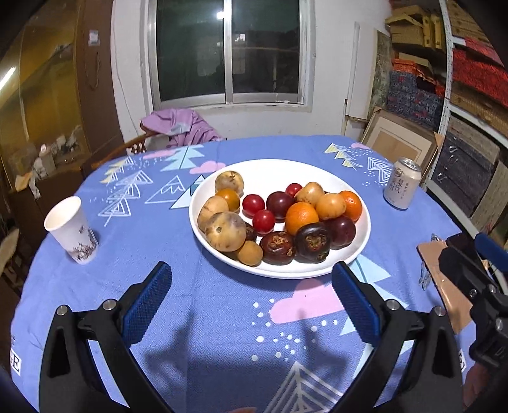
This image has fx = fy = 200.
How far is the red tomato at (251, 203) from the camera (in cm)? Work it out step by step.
Real size ≈ 3.1 cm
Opposite edges: (243, 210), (261, 197)
Size in pixels = sqrt((261 - 243)^2 + (210 - 197)^2) = 22 px
Distance = focal length * real size / size in pixels = 200 * 3.1 / 22 = 28.2 cm
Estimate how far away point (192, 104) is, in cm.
122.6
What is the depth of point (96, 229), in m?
0.265
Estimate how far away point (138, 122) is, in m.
1.104
